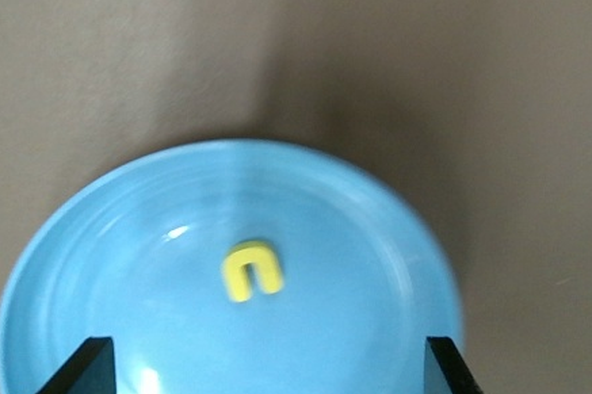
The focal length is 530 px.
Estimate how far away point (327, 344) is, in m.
0.248
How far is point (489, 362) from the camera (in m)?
0.265
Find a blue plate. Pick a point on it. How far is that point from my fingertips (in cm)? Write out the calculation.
Where the fingertips would meet: at (272, 347), depth ≈ 16.4 cm
Blue plate: at (71, 266), depth ≈ 22.2 cm
Forward = object depth − fingertip depth = 22.2 − 16.4 = 5.8 cm
Right of the fingertips ≈ -8.9 cm
Down from the fingertips ≈ -1.3 cm
Distance = √(forward² + right² + down²) = √(5.8² + (-8.9)² + (-1.3)²) = 10.7 cm
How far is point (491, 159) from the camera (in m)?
0.242
